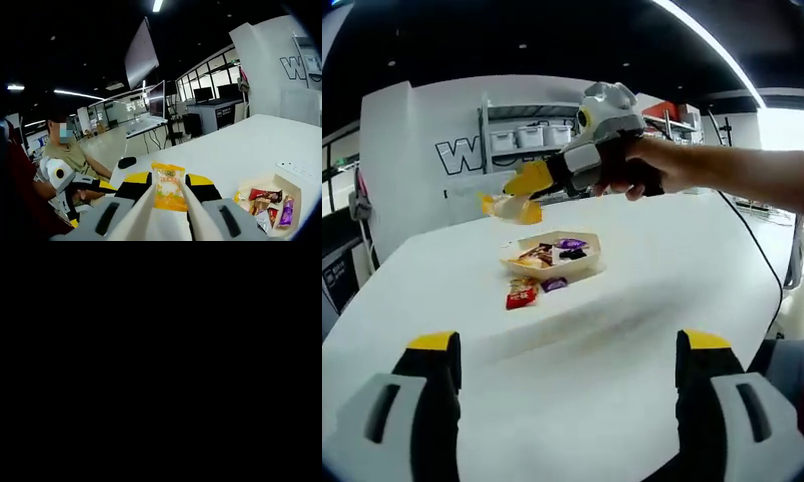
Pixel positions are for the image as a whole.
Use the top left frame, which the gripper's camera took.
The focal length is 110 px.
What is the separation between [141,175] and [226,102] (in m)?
2.30

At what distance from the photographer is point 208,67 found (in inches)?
140.96

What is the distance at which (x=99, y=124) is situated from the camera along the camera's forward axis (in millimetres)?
5048

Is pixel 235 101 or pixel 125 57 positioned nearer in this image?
pixel 125 57

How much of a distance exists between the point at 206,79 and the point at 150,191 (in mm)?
4735

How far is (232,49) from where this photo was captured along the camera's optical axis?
2.22 m

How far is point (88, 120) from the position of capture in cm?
478.5

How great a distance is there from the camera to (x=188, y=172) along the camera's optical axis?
339 millimetres

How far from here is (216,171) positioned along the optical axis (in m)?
0.30

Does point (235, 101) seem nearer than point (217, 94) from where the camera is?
Yes

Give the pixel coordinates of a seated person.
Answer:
[68, 153]

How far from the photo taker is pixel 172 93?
2.47 m

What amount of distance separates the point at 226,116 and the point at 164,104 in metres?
1.86

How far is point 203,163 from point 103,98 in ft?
19.83

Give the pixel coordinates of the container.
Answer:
[294, 186]

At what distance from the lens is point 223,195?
0.20 meters

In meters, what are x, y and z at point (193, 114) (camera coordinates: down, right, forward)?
(-0.284, 0.636, 2.507)

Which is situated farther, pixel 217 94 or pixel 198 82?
pixel 198 82

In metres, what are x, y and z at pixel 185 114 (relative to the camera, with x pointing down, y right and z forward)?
(-0.291, 0.472, 2.712)

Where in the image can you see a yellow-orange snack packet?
(169, 193)
